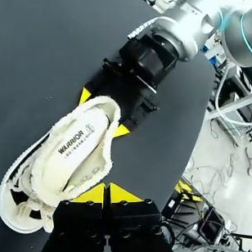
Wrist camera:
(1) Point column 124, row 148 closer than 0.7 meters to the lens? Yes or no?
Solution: Yes.
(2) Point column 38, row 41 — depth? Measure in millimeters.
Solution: Around 304 millimeters.
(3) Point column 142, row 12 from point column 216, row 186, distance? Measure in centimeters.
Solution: Best guess: 166.6 centimeters.
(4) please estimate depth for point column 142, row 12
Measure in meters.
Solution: 0.476 meters, roughly.
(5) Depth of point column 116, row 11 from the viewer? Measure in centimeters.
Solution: Close to 42.9 centimeters.
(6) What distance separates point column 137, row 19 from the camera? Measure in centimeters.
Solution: 45.2 centimeters.
